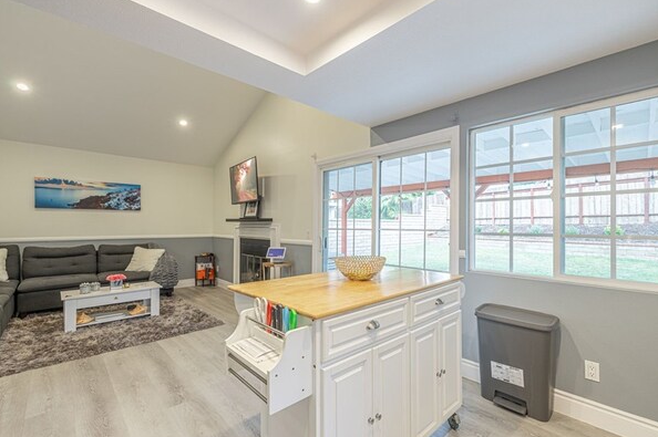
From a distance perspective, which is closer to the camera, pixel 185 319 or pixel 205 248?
pixel 185 319

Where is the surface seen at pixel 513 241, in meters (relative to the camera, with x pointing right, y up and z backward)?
(1.48, -0.19, -2.44)

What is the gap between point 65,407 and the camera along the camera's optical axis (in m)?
2.18

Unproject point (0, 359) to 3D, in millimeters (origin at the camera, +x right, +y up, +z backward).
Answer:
(-3016, -1296, -2897)

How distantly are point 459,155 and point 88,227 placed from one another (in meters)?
6.02

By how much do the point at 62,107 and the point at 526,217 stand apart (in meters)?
6.03

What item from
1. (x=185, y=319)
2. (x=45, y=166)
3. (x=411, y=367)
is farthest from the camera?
(x=45, y=166)

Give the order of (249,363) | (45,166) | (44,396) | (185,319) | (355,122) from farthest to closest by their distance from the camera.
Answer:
(45,166) → (185,319) → (355,122) → (44,396) → (249,363)

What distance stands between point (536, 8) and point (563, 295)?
180cm

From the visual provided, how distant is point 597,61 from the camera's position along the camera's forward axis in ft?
6.62

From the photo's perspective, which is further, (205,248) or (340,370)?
(205,248)

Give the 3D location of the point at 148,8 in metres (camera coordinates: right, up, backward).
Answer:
(-0.92, 1.08, -1.63)

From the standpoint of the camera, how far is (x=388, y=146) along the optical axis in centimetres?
323

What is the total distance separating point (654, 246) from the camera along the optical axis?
6.09 ft

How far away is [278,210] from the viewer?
490 cm

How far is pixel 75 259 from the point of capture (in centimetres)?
496

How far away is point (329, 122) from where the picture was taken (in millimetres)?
3969

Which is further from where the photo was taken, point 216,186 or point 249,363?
point 216,186

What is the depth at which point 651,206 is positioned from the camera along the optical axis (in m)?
1.86

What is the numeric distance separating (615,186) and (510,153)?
71 centimetres

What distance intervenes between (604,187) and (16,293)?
6333 millimetres

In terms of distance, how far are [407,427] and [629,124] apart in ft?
7.58

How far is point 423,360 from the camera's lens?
1683 mm
